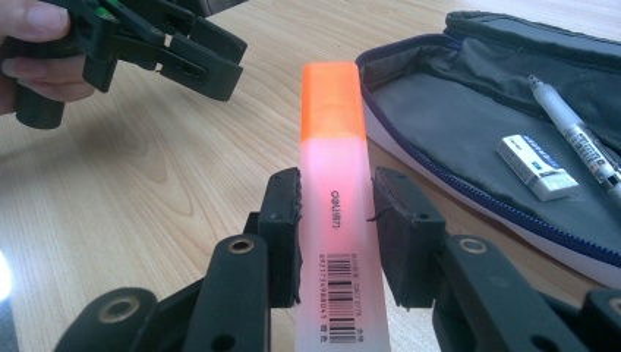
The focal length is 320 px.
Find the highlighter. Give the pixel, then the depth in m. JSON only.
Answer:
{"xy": [333, 110], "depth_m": 0.099}

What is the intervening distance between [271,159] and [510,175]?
0.15 m

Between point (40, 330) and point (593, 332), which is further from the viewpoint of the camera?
point (40, 330)

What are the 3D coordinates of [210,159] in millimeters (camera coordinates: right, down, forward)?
(-71, -12, 228)

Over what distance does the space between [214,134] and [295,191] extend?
18.0cm

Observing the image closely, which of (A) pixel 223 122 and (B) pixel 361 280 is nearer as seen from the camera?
(B) pixel 361 280

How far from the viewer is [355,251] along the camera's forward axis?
8.0cm

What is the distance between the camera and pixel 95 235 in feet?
0.63

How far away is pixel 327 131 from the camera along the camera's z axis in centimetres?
9.6

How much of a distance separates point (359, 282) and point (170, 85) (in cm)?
28.6

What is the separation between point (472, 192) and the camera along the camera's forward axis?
0.480 feet

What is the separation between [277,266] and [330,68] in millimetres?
73

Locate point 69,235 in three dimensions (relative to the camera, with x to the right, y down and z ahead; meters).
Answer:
(-0.148, 0.037, 0.195)

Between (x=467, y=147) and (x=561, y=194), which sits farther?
(x=467, y=147)

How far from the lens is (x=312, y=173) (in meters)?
0.09

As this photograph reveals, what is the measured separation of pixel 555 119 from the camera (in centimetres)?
19.8

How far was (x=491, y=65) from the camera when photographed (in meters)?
0.24

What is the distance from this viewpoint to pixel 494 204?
142 mm

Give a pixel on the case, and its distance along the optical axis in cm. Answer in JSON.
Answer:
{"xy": [440, 110], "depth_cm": 22.7}
